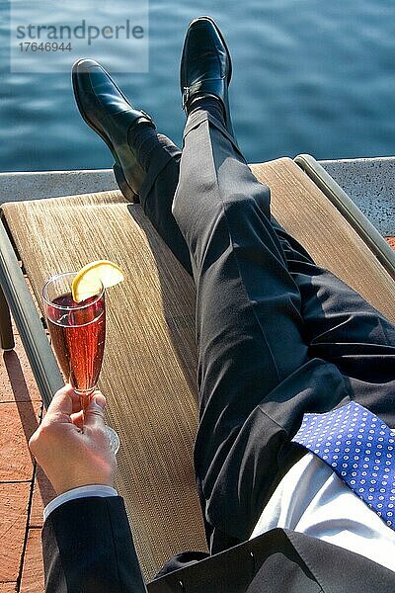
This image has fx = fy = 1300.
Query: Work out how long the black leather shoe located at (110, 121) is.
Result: I'd say 0.26m.
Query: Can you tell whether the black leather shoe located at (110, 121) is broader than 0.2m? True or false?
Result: false
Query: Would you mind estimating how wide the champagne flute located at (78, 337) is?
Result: 0.06m or so.
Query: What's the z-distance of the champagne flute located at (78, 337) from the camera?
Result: Somewhere near 1.37m.
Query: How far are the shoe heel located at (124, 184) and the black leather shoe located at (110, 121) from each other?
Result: approx 0.17m
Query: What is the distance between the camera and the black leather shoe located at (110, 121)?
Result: Close to 2.24m.
